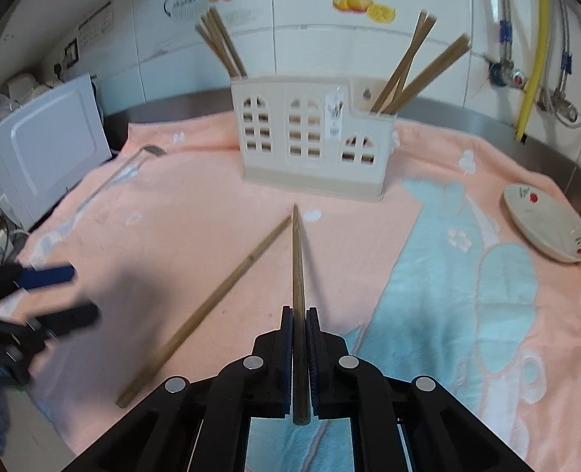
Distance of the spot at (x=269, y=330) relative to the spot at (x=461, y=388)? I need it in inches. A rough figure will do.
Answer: Looks like 6 inches.
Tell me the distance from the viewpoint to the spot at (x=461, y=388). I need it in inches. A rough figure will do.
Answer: 5 inches.
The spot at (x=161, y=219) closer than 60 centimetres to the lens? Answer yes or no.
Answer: Yes
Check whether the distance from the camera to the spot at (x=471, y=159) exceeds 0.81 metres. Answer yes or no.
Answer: No
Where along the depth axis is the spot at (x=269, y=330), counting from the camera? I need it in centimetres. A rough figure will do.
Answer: Around 17 centimetres.
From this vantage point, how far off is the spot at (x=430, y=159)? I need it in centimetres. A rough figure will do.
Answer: Its depth is about 36 centimetres.
